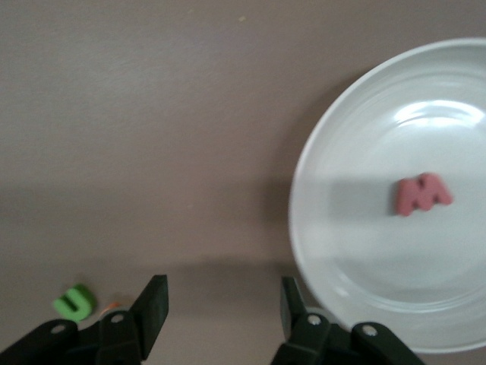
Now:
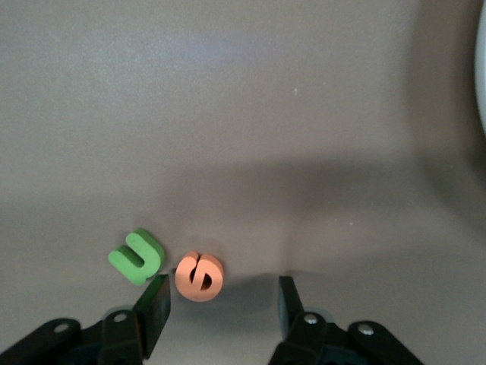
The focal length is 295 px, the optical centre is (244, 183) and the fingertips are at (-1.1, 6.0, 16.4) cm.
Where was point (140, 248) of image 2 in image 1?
[76, 298]
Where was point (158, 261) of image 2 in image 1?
[88, 308]
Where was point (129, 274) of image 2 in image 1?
[67, 316]
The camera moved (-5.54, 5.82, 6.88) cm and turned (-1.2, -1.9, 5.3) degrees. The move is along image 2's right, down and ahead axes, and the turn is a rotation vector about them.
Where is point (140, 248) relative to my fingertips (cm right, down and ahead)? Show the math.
Same point in image 1: (76, 298)
Lens distortion: small
With the camera's turn undone = (76, 298) rotated by (1.2, 1.9, -5.3) degrees = (101, 303)
Shift in y = 303 − 248 = 55 px
Pixels from centre = 303 − 183 = 120 px
Depth = (focal length × move down − pixels from centre × move ahead) / shift = (295 × 5.82 − 120 × 6.88) / 55 = (1716.9 − 825.6) / 55 = 891.3 / 55 = 16.2 cm
Right of the camera = (x − centre x) × depth / focal length = (140 − 244) × 16.2 / 295 = -5.7 cm
Down from the camera = (y − centre y) × depth / focal length = (248 − 183) × 16.2 / 295 = 3.6 cm
From the fingertips = (right, down, depth) − fingertips = (-5.7, 3.6, 16.2) − (-1.1, 6.0, 16.4) = (-4.6, -2.4, -0.2) cm
Is that point where the fingertips would close? no
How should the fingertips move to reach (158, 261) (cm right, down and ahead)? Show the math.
Same point in image 1: (88, 308)
Lens distortion: small
With the camera's turn undone = (88, 308) rotated by (1.2, 1.9, -5.3) degrees = (113, 312)
Shift in y = 312 − 261 = 51 px
Pixels from centre = 312 − 183 = 129 px
Depth = (focal length × move down − pixels from centre × move ahead) / shift = (295 × 5.82 − 129 × 6.88) / 51 = (1716.9 − 887.52) / 51 = 829.38 / 51 = 16.3 cm
Right of the camera = (x − centre x) × depth / focal length = (158 − 244) × 16.3 / 295 = -4.8 cm
Down from the camera = (y − centre y) × depth / focal length = (261 − 183) × 16.3 / 295 = 4.3 cm
From the fingertips = (right, down, depth) − fingertips = (-4.8, 4.3, 16.3) − (-1.1, 6.0, 16.4) = (-3.7, -1.7, -0.1) cm
Is that point where the fingertips would close? maybe
